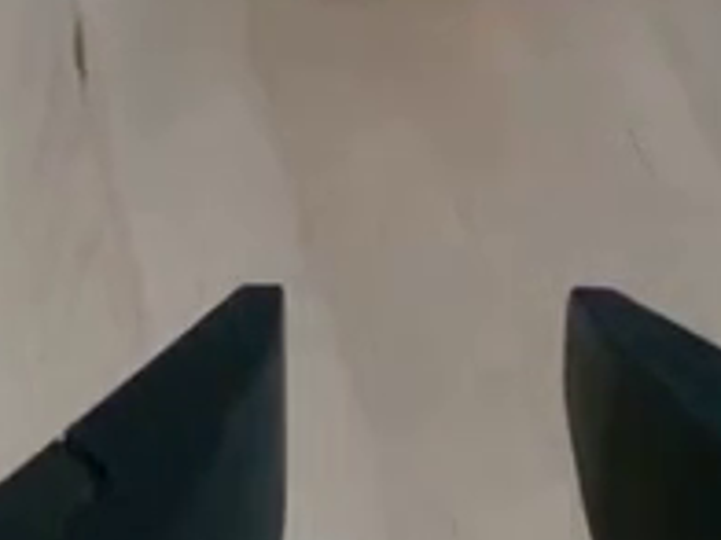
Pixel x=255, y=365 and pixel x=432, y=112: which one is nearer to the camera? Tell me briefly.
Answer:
Looking at pixel x=255, y=365 and pixel x=432, y=112, the camera sits closer to pixel x=255, y=365.
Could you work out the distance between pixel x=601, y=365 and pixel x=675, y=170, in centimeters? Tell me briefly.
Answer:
Measured point to point, pixel x=601, y=365 and pixel x=675, y=170 are 28.9 cm apart.
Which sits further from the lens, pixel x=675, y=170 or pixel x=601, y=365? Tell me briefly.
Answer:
From the camera's viewpoint, the farther of pixel x=601, y=365 and pixel x=675, y=170 is pixel x=675, y=170.
